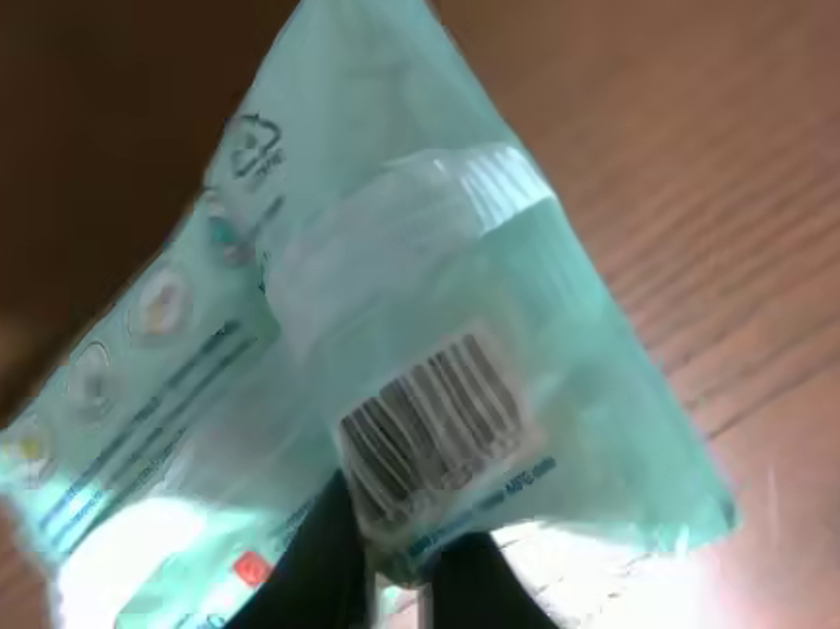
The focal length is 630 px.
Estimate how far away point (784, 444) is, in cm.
14.7
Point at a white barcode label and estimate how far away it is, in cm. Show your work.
Location: (424, 436)
Opposite edges: (351, 485), (508, 380)
Span in the image = √((508 - 351)² + (485 - 380)²) = 189 px
Real span ≈ 2.3 cm
Distance = focal length × real span / span in the image = 630 × 2.3 / 189 = 7.7 cm
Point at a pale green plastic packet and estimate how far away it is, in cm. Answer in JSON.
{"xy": [502, 415], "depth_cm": 7.5}
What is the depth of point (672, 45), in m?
0.124
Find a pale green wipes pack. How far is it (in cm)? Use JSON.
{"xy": [368, 328], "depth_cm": 7.8}
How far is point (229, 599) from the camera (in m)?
0.113
